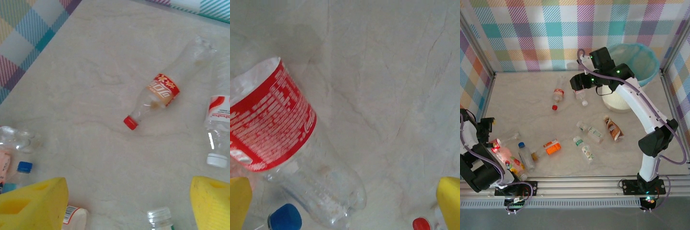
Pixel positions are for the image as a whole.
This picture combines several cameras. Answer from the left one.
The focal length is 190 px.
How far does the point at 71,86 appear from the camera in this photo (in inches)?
20.97

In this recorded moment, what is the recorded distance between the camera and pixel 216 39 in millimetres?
426

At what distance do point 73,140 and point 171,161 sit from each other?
0.240m

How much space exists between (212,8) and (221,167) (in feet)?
1.228

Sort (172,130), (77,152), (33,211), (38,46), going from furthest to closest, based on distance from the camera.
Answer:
1. (38,46)
2. (77,152)
3. (172,130)
4. (33,211)

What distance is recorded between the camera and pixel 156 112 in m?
0.404

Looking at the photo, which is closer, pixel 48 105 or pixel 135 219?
pixel 135 219

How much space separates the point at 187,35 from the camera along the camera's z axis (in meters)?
0.455

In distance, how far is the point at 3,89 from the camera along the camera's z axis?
66.2 centimetres

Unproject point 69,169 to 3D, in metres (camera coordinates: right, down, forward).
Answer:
(-0.108, 0.130, 0.451)

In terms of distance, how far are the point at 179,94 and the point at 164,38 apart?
16.3 cm

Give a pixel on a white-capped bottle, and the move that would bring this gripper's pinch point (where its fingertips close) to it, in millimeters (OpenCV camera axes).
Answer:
[224,120], offset (179, -26, 215)

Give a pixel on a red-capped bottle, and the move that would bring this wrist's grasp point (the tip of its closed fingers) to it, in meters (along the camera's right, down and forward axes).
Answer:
[163, 91], offset (0.090, -0.081, 0.275)

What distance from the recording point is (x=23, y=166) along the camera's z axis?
17.95 inches

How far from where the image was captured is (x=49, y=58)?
60.3cm

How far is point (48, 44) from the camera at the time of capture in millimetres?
625

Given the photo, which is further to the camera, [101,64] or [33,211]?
[101,64]

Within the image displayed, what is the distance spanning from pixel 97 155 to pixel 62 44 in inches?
14.80

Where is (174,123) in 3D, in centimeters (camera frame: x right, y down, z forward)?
(12.8, 1.8, 39.8)
